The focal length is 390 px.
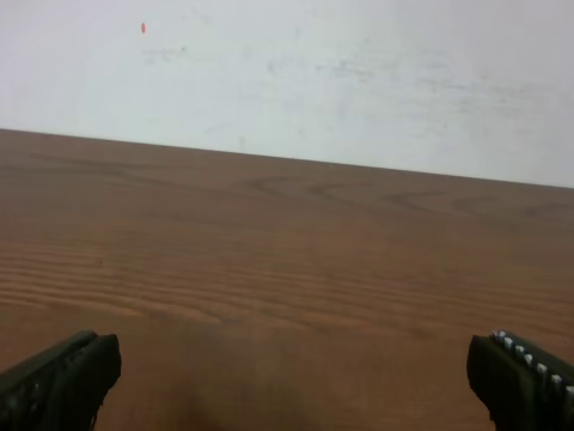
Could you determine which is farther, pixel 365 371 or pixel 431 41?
pixel 431 41

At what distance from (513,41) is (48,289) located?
63.3 cm

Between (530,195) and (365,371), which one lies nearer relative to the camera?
(365,371)

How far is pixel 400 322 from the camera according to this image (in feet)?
1.117

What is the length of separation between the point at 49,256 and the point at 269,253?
209 millimetres

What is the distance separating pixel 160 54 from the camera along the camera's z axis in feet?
1.797

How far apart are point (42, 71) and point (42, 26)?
0.197 feet

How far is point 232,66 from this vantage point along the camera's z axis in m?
0.554

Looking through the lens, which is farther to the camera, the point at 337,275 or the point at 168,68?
the point at 168,68

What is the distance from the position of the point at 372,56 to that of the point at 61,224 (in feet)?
1.465

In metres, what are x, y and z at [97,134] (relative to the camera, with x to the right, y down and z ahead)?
(-0.293, -0.125, 0.606)

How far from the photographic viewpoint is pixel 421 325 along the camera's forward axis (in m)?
0.340

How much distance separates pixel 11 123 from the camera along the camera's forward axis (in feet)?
1.969

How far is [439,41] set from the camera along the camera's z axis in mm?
532

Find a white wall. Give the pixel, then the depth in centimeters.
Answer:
(390, 72), 55.4 centimeters

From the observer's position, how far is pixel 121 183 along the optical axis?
1.635 ft

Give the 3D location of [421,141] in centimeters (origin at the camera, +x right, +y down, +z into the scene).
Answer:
(21.1, -11.5, 60.4)

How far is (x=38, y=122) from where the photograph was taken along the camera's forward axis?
598 mm
